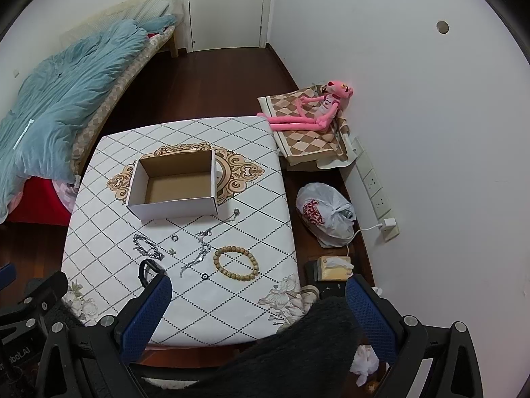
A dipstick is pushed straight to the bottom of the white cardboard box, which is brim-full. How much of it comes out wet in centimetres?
7.0 cm
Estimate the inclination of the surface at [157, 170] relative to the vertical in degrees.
9 degrees
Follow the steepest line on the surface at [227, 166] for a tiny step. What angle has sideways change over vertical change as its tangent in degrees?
90 degrees
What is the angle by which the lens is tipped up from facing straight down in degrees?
31 degrees
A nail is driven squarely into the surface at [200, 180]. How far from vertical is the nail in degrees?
1 degree
